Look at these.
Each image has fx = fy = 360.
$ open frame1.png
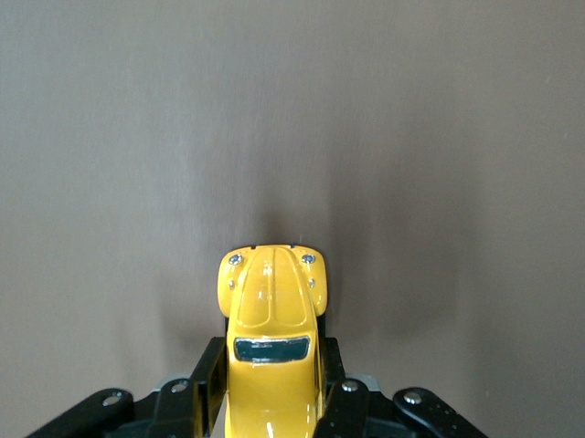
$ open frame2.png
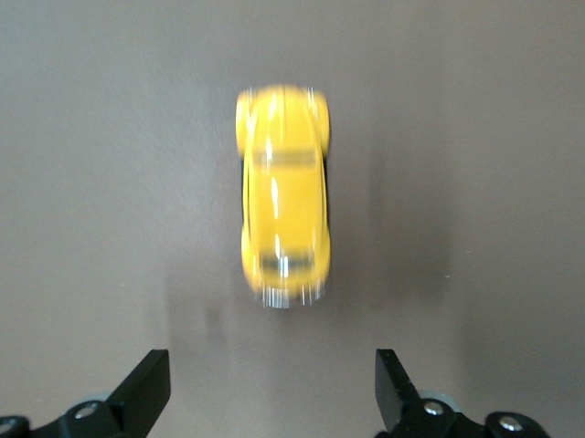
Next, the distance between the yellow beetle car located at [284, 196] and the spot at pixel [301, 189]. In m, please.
0.008 meters
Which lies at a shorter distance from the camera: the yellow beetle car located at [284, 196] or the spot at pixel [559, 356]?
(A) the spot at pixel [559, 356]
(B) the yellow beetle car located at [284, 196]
B
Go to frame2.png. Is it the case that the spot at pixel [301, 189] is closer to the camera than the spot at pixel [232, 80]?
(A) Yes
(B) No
A
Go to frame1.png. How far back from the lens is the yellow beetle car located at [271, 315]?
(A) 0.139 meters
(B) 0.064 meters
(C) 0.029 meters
A
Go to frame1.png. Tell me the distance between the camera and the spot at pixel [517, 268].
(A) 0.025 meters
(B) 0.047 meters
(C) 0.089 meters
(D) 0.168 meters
D
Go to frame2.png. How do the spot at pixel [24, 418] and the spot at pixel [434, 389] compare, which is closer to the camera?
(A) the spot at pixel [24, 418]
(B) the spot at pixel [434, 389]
A
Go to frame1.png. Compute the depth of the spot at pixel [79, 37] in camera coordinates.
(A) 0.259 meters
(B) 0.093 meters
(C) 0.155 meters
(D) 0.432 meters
C
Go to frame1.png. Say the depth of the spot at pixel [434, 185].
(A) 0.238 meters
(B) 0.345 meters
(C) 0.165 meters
C
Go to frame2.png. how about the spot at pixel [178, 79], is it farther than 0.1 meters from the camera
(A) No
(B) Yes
B
